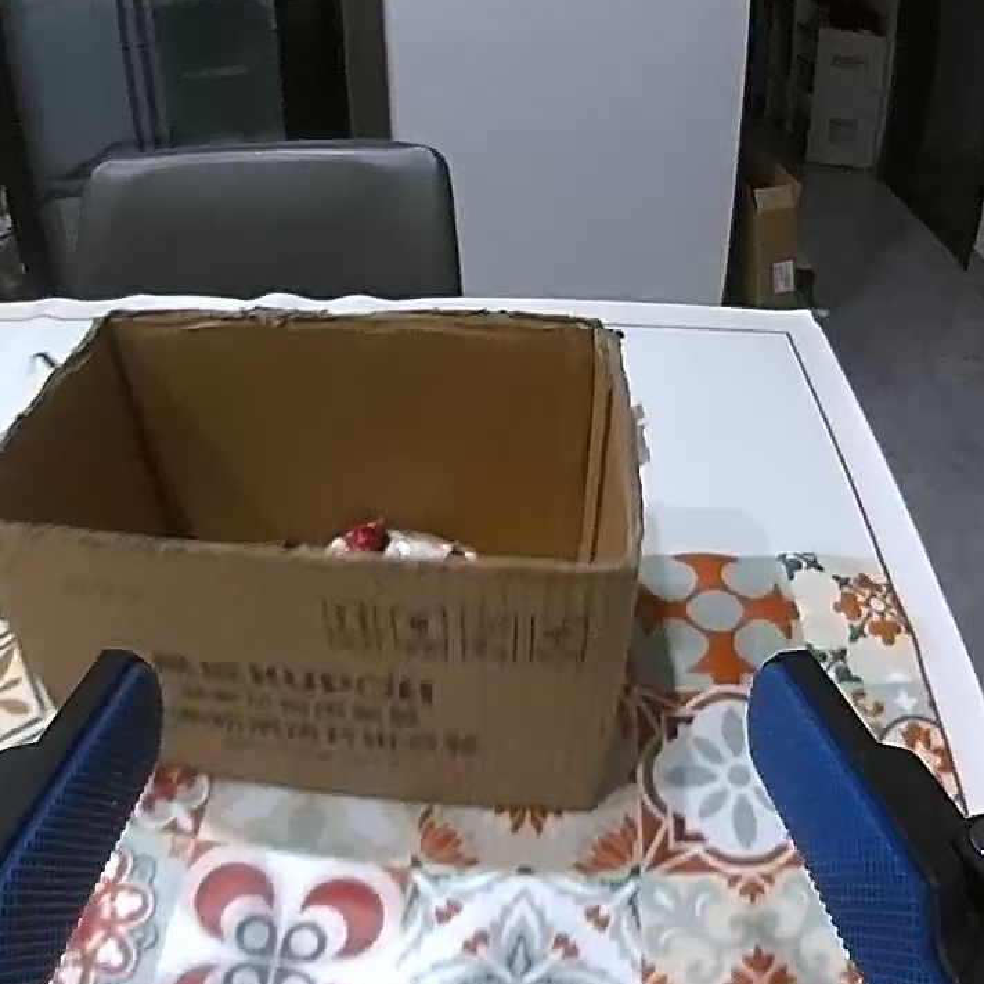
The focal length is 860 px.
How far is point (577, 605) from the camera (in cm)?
24.3
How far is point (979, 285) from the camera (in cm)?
233.0
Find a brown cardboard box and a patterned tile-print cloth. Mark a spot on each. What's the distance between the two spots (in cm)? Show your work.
Brown cardboard box: at (154, 512), depth ≈ 42.5 cm
Patterned tile-print cloth: at (647, 950), depth ≈ 27.3 cm
Offset across the image ≈ 27.6 cm
Depth offset = 42.5 − 27.3 = 15.2 cm
Distance = √(offset across the image² + depth offset²) = √(27.6² + 15.2²) = 31.5 cm
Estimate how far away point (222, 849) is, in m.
0.313
